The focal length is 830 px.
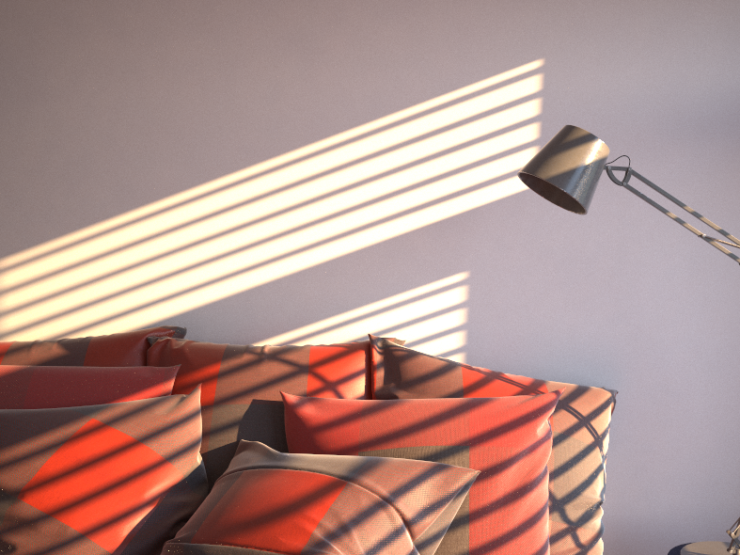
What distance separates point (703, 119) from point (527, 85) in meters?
0.53

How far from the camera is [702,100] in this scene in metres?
2.50

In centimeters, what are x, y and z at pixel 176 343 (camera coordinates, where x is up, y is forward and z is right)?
(-20, 247, -58)

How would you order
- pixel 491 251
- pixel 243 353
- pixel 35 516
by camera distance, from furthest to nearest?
pixel 491 251, pixel 243 353, pixel 35 516

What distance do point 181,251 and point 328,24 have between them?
84cm

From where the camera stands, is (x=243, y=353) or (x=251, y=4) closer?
(x=243, y=353)

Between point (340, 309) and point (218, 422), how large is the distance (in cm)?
58

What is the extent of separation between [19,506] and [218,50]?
1.48m

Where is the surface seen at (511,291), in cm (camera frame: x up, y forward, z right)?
(-4, 259, 44)

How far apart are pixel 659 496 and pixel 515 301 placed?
2.52 feet

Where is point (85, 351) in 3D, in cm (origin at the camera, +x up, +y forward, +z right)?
(-22, 246, -84)

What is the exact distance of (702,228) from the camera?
2.52 m

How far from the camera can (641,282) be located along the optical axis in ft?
8.36

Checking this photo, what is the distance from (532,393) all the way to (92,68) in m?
1.69

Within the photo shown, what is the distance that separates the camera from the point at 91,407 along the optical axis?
2.11 metres

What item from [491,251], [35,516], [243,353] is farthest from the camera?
[491,251]

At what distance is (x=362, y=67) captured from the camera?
2592 mm

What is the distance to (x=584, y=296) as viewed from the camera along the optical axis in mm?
2565

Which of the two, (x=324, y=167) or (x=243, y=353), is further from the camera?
(x=324, y=167)

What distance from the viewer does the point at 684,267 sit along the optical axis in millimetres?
2533

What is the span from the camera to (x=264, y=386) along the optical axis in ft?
7.59

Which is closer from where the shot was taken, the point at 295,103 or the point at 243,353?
the point at 243,353

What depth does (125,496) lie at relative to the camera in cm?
192
